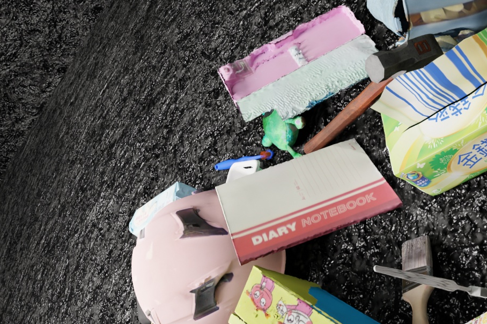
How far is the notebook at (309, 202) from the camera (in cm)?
63.5
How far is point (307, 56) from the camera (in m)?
0.73
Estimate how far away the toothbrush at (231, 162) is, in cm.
90.3
